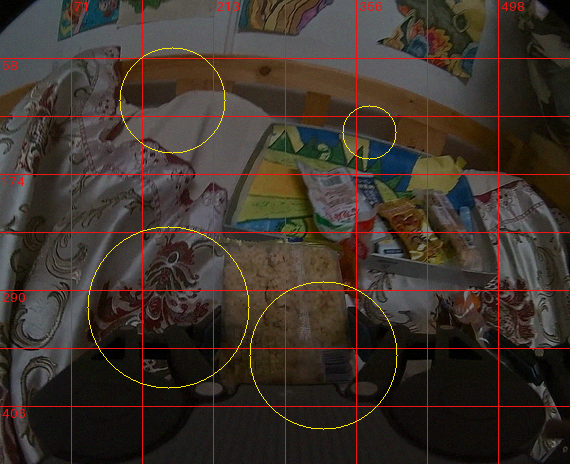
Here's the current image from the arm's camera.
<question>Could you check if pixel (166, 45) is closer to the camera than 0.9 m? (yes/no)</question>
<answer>yes</answer>
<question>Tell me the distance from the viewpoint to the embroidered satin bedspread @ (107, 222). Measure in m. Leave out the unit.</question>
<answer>0.213</answer>
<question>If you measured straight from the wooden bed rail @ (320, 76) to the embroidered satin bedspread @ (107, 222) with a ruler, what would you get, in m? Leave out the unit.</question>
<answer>0.420</answer>
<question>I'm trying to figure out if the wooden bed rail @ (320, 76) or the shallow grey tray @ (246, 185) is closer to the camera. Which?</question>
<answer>shallow grey tray</answer>
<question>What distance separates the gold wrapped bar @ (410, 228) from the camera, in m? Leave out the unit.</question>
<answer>0.307</answer>
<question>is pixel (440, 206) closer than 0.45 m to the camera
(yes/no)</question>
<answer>yes</answer>
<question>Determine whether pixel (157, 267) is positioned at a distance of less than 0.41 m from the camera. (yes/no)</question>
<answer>yes</answer>
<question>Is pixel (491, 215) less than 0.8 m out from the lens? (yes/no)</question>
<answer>yes</answer>
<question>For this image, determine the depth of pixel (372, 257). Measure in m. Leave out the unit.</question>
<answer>0.275</answer>
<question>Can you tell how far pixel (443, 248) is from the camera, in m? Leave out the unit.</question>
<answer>0.311</answer>
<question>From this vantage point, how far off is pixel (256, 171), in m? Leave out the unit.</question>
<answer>0.384</answer>
